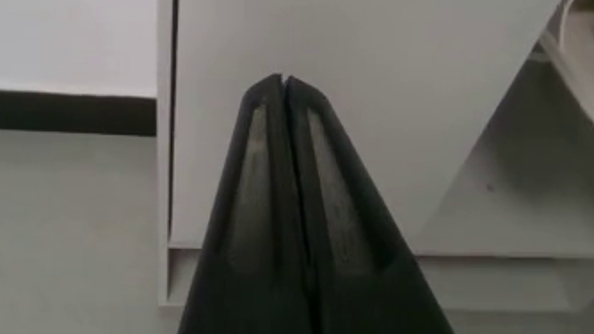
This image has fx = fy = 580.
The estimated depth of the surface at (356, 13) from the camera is 334 millimetres.
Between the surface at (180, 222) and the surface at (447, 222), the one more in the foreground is the surface at (180, 222).
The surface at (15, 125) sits 659 millimetres from the camera.
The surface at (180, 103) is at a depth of 371 millimetres.
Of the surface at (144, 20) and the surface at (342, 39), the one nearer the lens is the surface at (342, 39).
